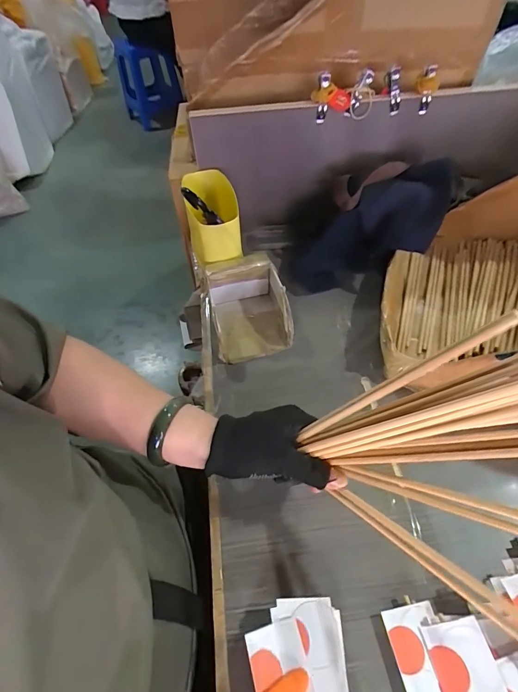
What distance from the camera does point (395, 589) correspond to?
324mm

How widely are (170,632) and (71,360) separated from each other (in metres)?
0.251

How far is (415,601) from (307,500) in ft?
0.402

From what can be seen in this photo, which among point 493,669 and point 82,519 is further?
point 493,669

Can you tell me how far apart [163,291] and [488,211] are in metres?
1.186

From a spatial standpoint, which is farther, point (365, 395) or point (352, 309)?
point (352, 309)

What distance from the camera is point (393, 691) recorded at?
28.1 centimetres

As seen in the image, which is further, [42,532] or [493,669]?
[493,669]

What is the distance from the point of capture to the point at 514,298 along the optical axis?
1.588 feet

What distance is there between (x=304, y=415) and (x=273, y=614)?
0.545 feet

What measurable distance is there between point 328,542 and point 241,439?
5.49 inches

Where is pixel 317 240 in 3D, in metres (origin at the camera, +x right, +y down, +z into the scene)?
(0.093, -0.166, 0.555)

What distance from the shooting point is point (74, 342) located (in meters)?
0.356

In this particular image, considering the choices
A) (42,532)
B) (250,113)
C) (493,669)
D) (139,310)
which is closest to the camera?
(42,532)

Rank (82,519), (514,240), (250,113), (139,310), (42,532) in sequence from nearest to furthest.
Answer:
(42,532) < (82,519) < (250,113) < (514,240) < (139,310)

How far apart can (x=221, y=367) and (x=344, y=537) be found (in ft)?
0.795

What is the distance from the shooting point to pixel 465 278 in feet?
1.761

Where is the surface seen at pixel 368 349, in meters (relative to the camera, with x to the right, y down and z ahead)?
(0.147, 0.004, 0.475)

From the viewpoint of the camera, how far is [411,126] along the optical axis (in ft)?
1.850

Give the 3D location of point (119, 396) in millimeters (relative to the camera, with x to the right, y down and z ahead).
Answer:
(-133, 48, 335)

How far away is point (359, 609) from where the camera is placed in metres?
0.317

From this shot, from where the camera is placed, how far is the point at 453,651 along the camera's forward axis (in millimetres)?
280

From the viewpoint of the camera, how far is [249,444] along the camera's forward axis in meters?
0.321
